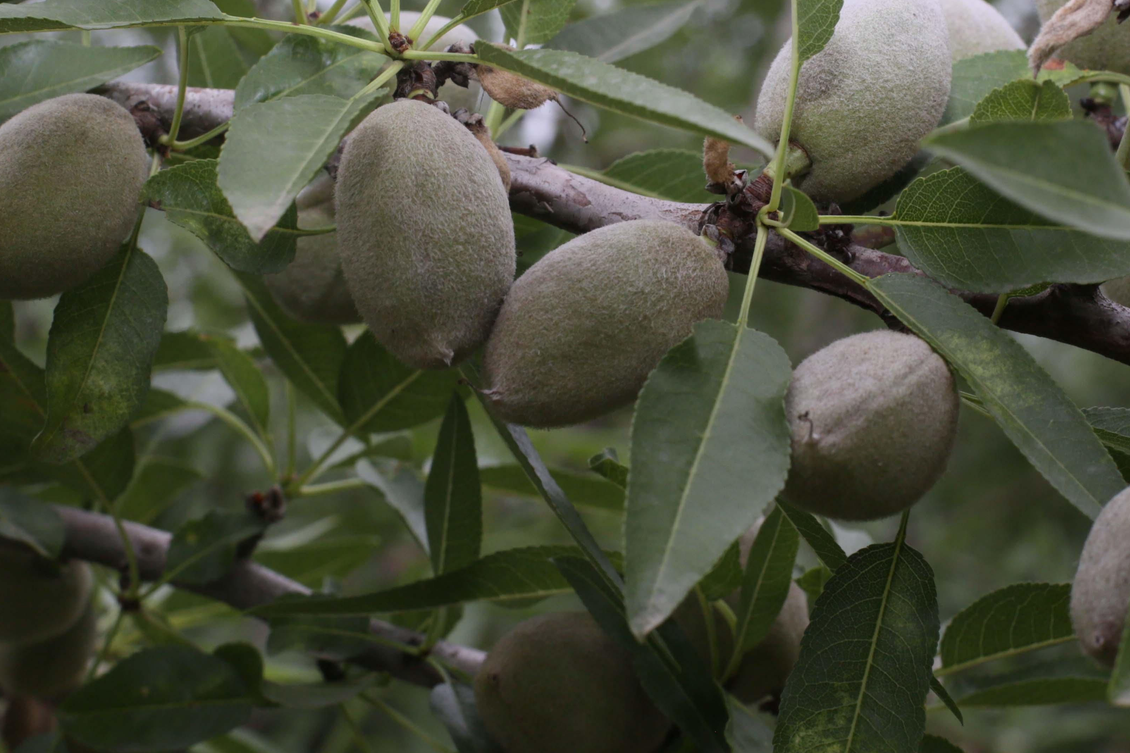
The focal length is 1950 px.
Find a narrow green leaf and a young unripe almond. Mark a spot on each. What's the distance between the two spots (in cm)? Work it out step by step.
Narrow green leaf: pixel (703, 460), depth ≈ 24.8 cm
Young unripe almond: pixel (423, 233), depth ≈ 27.0 cm
Offset across the image ≈ 4.8 cm
Depth offset = 27.0 − 24.8 = 2.2 cm
Distance = √(offset across the image² + depth offset²) = √(4.8² + 2.2²) = 5.3 cm
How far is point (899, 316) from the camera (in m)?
0.27
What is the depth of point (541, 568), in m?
0.33
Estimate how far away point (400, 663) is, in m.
0.37
